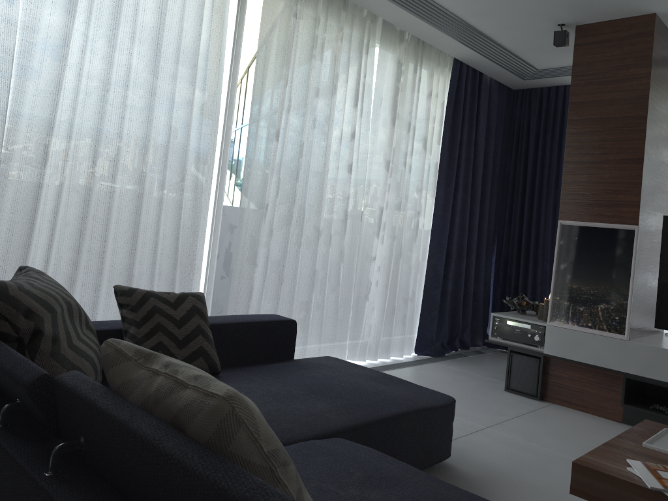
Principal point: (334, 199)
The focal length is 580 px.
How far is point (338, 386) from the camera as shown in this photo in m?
2.44

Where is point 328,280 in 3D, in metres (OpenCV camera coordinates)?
(-0.04, 0.57, 4.05)

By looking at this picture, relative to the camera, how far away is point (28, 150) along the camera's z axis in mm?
2643

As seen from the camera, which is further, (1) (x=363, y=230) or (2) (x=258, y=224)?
(1) (x=363, y=230)

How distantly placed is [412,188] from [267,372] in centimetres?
251

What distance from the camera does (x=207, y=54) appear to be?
3246 millimetres

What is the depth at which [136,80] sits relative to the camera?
9.91 feet

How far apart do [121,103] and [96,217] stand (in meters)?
0.59

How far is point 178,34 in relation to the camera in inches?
123

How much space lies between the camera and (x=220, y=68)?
10.9 ft

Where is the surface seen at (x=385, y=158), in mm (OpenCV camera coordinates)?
(387, -309, 4355)

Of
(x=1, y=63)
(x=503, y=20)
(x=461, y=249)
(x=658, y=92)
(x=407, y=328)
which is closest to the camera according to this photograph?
(x=1, y=63)

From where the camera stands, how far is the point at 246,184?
3.45 metres

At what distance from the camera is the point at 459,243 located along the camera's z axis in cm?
519

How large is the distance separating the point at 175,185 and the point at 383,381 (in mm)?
1514

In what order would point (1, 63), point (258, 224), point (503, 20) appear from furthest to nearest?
1. point (503, 20)
2. point (258, 224)
3. point (1, 63)

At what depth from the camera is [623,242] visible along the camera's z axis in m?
3.59

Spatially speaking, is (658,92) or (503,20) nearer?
(658,92)

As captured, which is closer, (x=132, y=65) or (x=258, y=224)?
(x=132, y=65)

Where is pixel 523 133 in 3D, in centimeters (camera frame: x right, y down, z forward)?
(186, -64, 566)

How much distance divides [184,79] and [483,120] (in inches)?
122

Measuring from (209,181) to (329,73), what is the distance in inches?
46.7

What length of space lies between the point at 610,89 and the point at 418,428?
8.59ft
